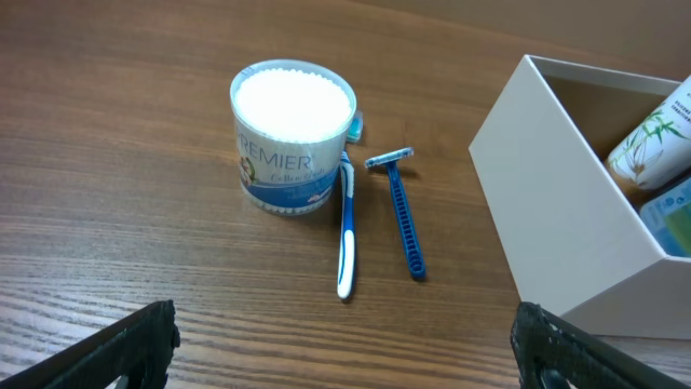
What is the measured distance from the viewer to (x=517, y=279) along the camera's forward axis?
0.256 m

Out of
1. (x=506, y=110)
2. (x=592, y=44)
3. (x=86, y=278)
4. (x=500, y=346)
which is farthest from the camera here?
(x=592, y=44)

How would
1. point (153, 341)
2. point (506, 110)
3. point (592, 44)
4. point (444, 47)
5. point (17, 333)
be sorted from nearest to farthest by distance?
point (153, 341)
point (17, 333)
point (506, 110)
point (444, 47)
point (592, 44)

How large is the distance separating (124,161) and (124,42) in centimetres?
17.7

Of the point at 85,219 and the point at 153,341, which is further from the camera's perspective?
the point at 85,219

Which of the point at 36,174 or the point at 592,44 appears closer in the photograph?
the point at 36,174

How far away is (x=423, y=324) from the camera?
0.226m

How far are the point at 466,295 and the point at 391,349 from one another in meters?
0.070

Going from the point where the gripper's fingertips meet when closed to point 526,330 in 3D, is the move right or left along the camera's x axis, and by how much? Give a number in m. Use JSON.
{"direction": "right", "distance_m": 0.046}

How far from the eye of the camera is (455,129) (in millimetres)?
369

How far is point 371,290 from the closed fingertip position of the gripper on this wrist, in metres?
0.144

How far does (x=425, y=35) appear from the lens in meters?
0.504

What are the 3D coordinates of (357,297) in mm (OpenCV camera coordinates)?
(7, 67, 229)

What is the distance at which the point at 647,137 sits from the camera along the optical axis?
293mm

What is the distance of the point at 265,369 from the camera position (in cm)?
19.2

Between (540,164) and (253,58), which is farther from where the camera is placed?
(253,58)

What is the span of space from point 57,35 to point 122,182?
0.221 metres

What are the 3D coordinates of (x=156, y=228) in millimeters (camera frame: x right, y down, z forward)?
(-128, 22, 234)

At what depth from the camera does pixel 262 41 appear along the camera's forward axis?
41.2 centimetres

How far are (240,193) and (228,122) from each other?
0.084 metres

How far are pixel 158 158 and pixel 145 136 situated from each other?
0.029 metres

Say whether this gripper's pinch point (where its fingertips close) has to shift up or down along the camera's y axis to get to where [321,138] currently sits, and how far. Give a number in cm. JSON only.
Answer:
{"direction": "up", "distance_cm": 6.7}

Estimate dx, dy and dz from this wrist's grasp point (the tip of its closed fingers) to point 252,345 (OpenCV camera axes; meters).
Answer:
(-0.053, 0.052, 0.104)

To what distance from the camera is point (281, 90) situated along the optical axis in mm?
224

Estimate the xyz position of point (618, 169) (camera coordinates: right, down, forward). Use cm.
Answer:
(24.8, -2.4, 31.8)

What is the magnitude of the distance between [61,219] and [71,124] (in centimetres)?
9.6

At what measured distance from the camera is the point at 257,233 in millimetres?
246
